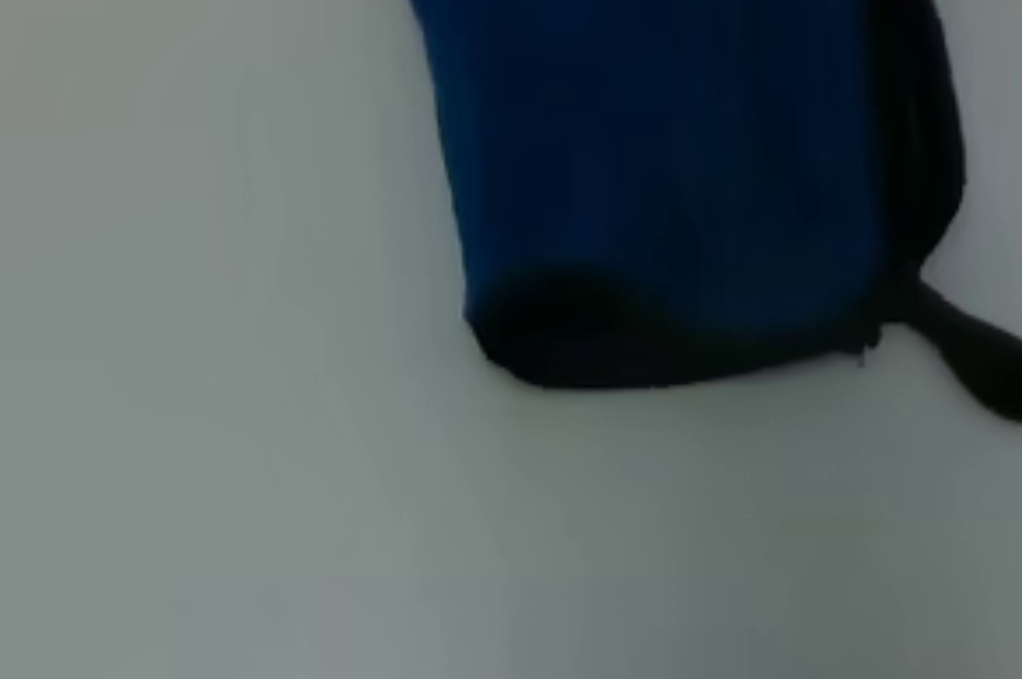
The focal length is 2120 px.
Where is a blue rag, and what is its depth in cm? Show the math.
Location: (691, 75)
Opposite edges: (453, 192), (951, 94)
Span in pixels = √((951 − 453)² + (192 − 94)²) = 508 px
Actual span ≈ 11.0 cm
Distance = focal length × actual span ÷ span in pixels = 2120 × 11.0 ÷ 508 = 45.9 cm
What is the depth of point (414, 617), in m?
0.45
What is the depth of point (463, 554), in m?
0.45
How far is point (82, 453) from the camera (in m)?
0.46
